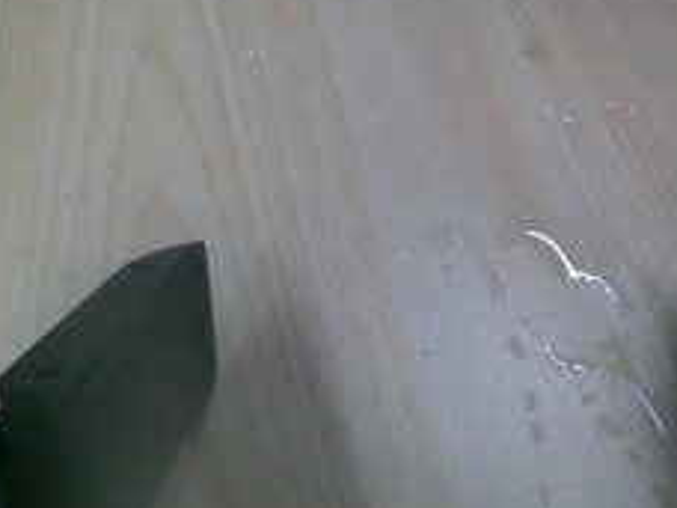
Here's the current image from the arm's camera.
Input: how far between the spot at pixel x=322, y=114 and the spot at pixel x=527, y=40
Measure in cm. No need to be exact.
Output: approx. 5 cm
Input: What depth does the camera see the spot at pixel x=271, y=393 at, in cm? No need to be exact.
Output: approx. 10 cm
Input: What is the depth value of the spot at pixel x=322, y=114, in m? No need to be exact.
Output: approx. 0.13 m
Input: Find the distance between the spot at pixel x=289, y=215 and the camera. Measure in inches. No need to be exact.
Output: approx. 5 in
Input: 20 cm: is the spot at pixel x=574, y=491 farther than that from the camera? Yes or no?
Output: no
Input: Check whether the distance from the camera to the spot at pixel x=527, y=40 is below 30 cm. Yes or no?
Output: yes
